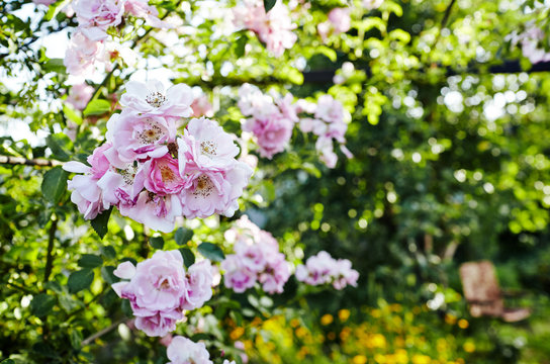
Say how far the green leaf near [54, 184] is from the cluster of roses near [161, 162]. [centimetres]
13.8cm.
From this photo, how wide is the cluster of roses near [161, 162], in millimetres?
144mm.
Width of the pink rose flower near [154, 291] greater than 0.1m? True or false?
False.
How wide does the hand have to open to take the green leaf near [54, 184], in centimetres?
2.2cm.
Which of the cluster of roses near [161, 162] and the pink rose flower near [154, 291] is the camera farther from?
The pink rose flower.
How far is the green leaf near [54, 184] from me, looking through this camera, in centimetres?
52.9cm.
